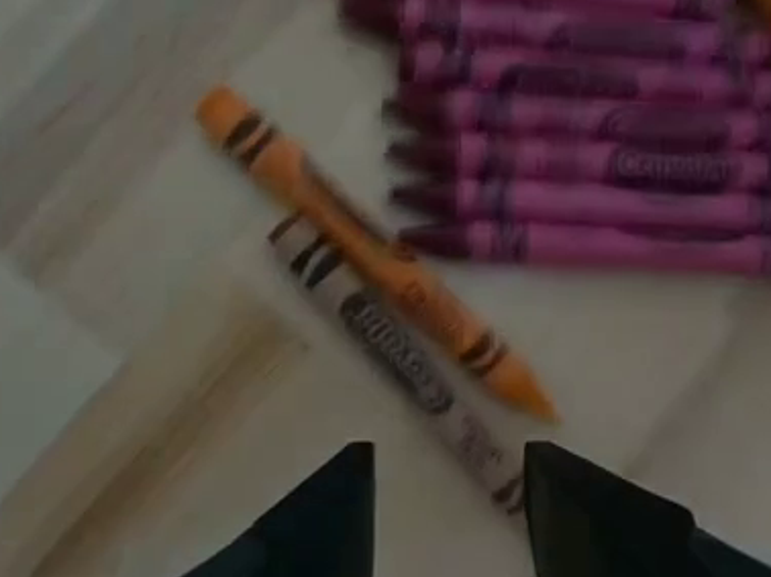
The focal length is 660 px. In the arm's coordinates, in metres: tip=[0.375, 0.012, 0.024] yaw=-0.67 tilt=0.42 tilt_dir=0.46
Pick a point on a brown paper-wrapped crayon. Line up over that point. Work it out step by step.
Brown paper-wrapped crayon: pixel (394, 365)
Going straight down, the gripper lands at: (422, 458)
Offset right in the image ≈ -0.006 m
Offset up in the image ≈ 0.019 m
Image right, in the arm's axes = (cos(yaw), sin(yaw)) = (cos(-0.67), sin(-0.67)) = (0.784, -0.621)
Image up, in the arm's axes = (-sin(yaw), cos(yaw)) = (0.621, 0.784)
Move = offset right * image right + offset up * image up = -0.006 * (0.784, -0.621) + 0.019 * (0.621, 0.784) = (0.007, 0.019) m
Target = tip + move = (0.375, 0.012) + (0.007, 0.019) = (0.382, 0.031) m
Length of the move = sqrt(0.007^2 + 0.019^2) = 0.02025 m
Lined up already (within 0.02 m)? 0.02025 >= 0.02, so no
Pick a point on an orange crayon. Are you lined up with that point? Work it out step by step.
Orange crayon: pixel (376, 255)
Going straight down, the gripper lands at: (422, 458)
Offset right in the image ≈ -0.012 m
Offset up in the image ≈ 0.041 m
Image right, in the arm's axes = (cos(yaw), sin(yaw)) = (cos(-0.67), sin(-0.67)) = (0.784, -0.621)
Image up, in the arm's axes = (-sin(yaw), cos(yaw)) = (0.621, 0.784)
Move = offset right * image right + offset up * image up = -0.012 * (0.784, -0.621) + 0.041 * (0.621, 0.784) = (0.016, 0.040) m
Target = tip + move = (0.375, 0.012) + (0.016, 0.040) = (0.391, 0.052) m
Length of the move = sqrt(0.016^2 + 0.040^2) = 0.043 m
Lined up (within 0.02 m)? 0.043 >= 0.02, so no
